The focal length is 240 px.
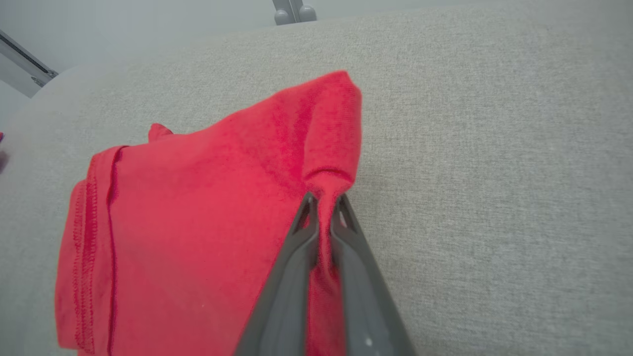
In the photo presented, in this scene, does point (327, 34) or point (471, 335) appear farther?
point (327, 34)

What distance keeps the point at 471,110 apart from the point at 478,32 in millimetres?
110

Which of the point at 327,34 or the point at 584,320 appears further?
the point at 327,34

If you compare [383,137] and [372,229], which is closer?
[372,229]

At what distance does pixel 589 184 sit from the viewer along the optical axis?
0.472 ft

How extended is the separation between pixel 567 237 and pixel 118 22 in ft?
3.492

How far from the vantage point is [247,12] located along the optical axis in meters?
0.636

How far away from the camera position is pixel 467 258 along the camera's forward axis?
0.141 m

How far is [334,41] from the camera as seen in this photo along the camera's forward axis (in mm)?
275

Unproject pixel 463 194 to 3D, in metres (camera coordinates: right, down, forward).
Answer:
(0.096, 0.011, 0.158)

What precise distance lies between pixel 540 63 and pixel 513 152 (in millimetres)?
101

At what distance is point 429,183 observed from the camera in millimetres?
166

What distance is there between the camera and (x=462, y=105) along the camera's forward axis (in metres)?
0.191

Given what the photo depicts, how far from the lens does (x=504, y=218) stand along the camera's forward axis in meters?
0.146

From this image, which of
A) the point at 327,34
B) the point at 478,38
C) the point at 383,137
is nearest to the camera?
the point at 383,137

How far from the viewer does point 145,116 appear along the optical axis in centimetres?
28.0

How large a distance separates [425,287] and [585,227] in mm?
100

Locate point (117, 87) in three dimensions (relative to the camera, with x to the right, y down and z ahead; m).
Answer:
(-0.283, -0.128, 0.339)

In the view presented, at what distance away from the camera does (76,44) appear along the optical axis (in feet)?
2.615

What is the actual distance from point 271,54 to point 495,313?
0.308 meters

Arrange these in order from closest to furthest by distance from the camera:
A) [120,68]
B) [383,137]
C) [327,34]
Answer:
1. [383,137]
2. [327,34]
3. [120,68]

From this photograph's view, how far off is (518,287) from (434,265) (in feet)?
0.144

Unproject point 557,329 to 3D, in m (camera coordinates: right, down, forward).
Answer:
(0.124, 0.078, 0.118)
